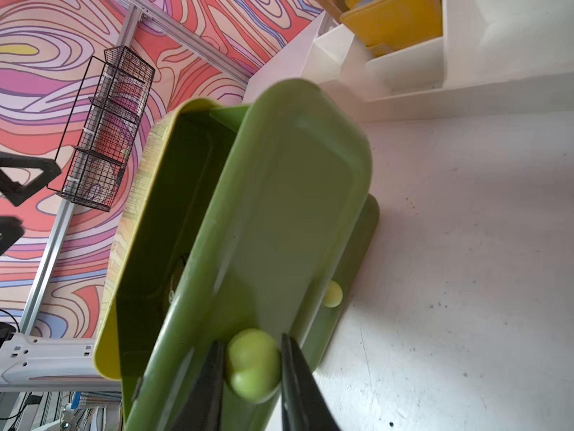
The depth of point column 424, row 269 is 0.23 m.
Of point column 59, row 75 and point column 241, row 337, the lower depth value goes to point column 241, row 337.
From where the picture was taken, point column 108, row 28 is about 0.60 m away.
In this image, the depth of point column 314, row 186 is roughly 0.10 m.
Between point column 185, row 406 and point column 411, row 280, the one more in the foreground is point column 185, row 406.
